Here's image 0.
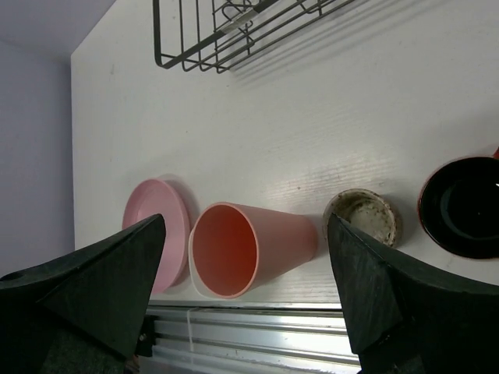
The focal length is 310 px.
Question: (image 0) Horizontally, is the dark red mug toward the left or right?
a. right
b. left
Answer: a.

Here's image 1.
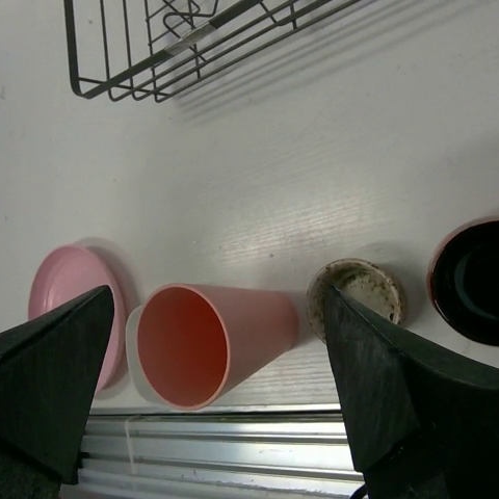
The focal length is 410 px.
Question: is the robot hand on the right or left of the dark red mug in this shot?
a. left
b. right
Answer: a.

